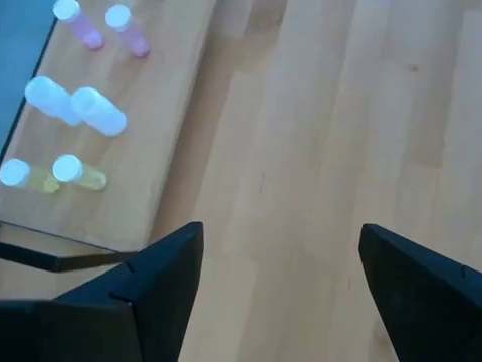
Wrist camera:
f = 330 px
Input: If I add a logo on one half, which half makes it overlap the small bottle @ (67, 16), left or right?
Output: left
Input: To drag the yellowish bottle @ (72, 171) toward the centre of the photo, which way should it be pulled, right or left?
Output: right
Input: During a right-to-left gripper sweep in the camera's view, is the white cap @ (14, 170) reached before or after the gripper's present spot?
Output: after
